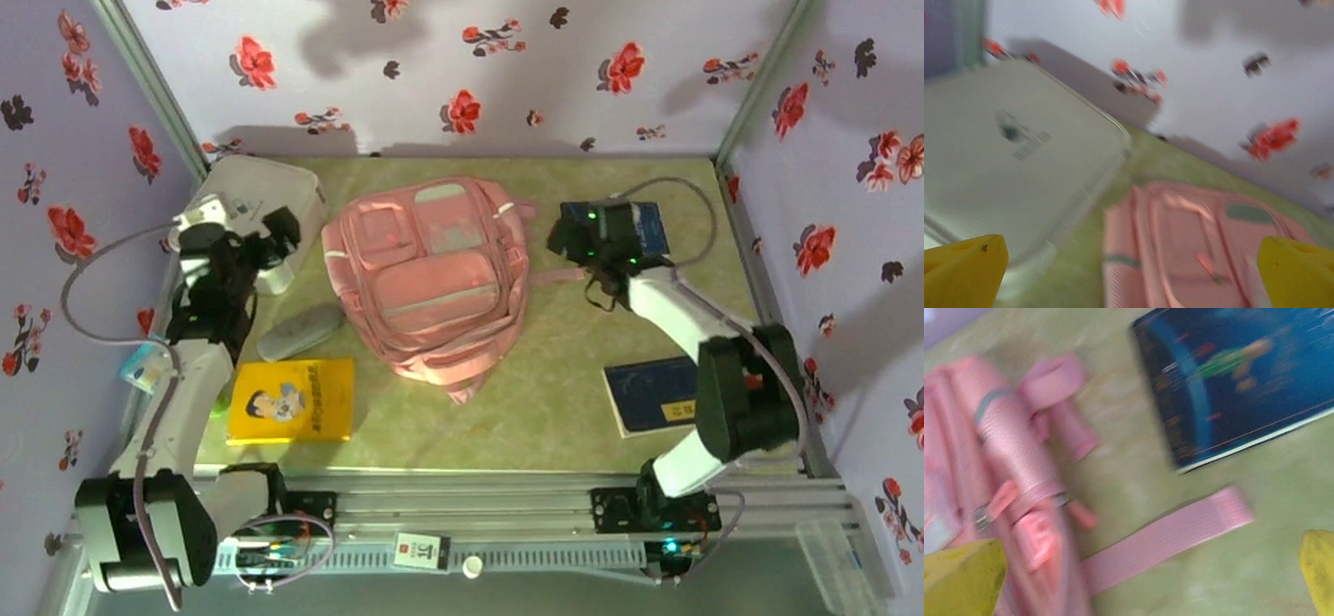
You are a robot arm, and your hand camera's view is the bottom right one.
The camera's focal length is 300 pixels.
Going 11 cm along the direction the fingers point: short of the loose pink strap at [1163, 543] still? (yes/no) no
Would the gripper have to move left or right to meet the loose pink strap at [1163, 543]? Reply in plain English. Right, that's it.
